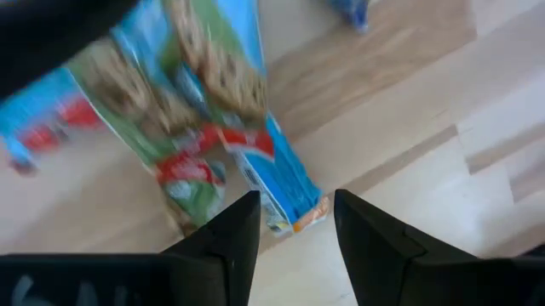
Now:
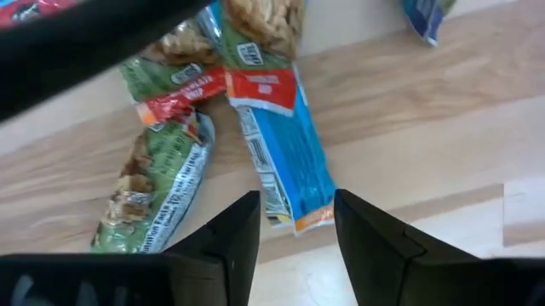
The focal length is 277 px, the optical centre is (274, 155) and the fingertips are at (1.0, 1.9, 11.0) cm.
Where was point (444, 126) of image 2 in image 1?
[393, 92]
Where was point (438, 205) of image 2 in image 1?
[407, 156]
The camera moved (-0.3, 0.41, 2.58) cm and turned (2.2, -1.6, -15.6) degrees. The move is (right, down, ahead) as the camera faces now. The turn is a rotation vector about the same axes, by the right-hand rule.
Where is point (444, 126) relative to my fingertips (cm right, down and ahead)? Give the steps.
In image 1: (393, 92)
Lens distortion: small
With the camera's turn undone = (393, 92) rotated by (-2.2, 1.6, 15.6) degrees = (413, 138)
Disparity in x = 413 - 444 = -31 px
Pixels from centre = 413 - 274 = 139 px
Depth = (focal length * move right - pixels from centre * move ahead) / disparity = (277 * (-0.3) - 139 * 2.58) / (-31) = (-83.1 - 358.62) / (-31) = -441.72 / (-31) = 14.2 cm
Right of the camera = (x - centre x) * depth / focal length = (444 - 274) * 14.2 / 277 = 8.7 cm
Down from the camera = (y - centre y) * depth / focal length = (126 - 155) * 14.2 / 277 = -1.5 cm
Offset = (right, down, depth) - fingertips = (8.7, -1.5, 14.2) - (1.0, 1.9, 11.0) = (7.7, -3.4, 3.2) cm
Between the fingers? no
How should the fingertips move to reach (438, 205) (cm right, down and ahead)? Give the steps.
In image 1: (407, 156)
Lens distortion: small
With the camera's turn undone = (407, 156) rotated by (-2.2, 1.6, 15.6) degrees = (410, 204)
Disparity in x = 410 - 438 = -28 px
Pixels from centre = 410 - 274 = 136 px
Depth = (focal length * move right - pixels from centre * move ahead) / disparity = (277 * (-0.3) - 136 * 2.58) / (-28) = (-83.1 - 350.88) / (-28) = -433.98 / (-28) = 15.5 cm
Right of the camera = (x - centre x) * depth / focal length = (438 - 274) * 15.5 / 277 = 9.2 cm
Down from the camera = (y - centre y) * depth / focal length = (205 - 155) * 15.5 / 277 = 2.8 cm
Offset = (right, down, depth) - fingertips = (9.2, 2.8, 15.5) - (1.0, 1.9, 11.0) = (8.2, 0.9, 4.5) cm
Between the fingers? no
